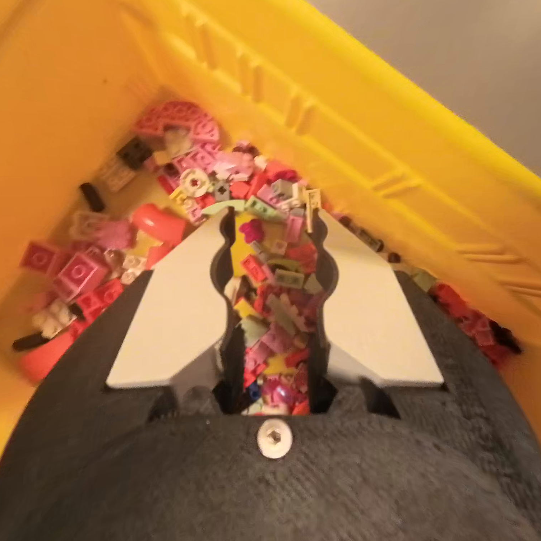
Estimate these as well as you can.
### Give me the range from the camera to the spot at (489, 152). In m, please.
I'd estimate 0.071 m.

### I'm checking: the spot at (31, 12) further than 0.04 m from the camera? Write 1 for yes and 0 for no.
1

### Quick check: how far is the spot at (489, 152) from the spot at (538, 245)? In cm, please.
Around 4.2 cm.

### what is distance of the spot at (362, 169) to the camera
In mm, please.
Estimated at 115 mm.

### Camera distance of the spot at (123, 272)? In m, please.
0.171 m from the camera.

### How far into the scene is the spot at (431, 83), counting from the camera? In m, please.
About 0.165 m from the camera.

